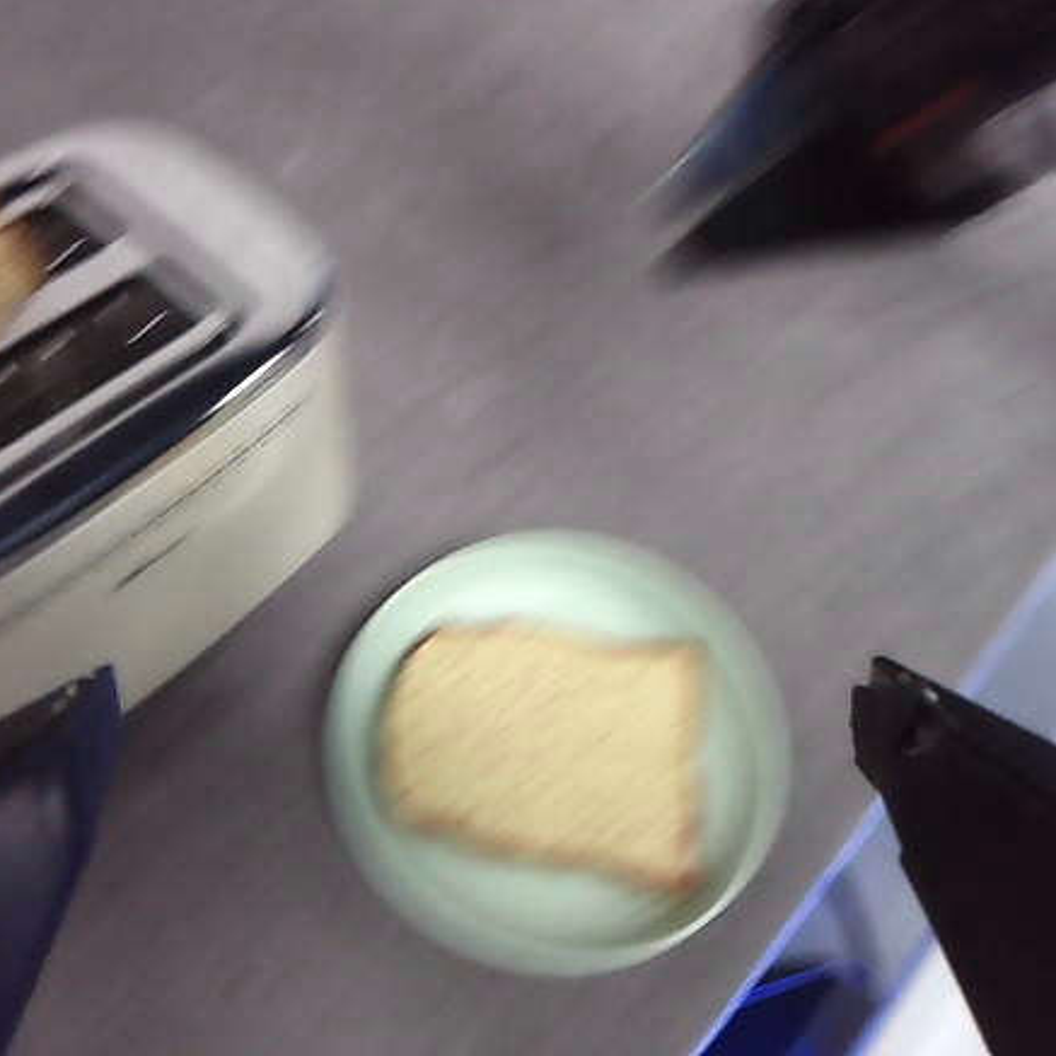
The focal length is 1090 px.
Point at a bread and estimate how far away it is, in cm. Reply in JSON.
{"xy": [602, 735], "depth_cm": 50.9}
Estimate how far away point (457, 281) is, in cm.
67.4
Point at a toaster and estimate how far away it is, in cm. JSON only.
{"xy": [85, 501], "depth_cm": 36.5}
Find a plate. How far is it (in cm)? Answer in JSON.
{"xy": [554, 921], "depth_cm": 8.5}
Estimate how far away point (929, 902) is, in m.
0.10
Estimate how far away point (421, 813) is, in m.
0.09
